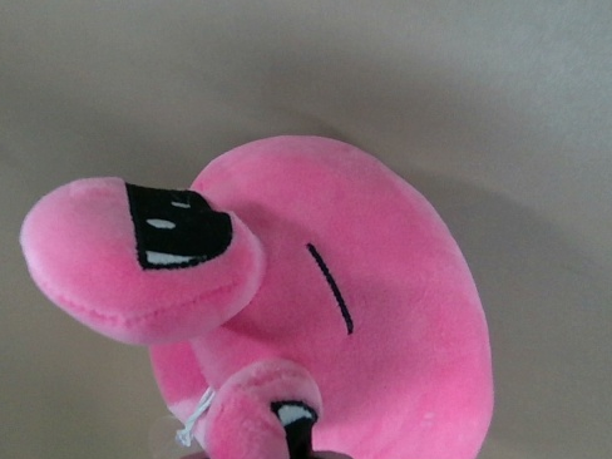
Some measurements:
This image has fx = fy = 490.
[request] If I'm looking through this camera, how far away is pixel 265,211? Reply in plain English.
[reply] 180 millimeters.
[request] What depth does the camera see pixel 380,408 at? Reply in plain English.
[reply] It's about 157 millimeters away.
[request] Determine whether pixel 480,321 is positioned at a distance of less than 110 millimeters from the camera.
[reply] No
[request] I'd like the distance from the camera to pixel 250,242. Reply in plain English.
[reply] I'd estimate 152 millimeters.
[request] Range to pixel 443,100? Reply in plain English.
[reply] About 314 millimeters.
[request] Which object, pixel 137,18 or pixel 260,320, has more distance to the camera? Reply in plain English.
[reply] Pixel 137,18 is farther.
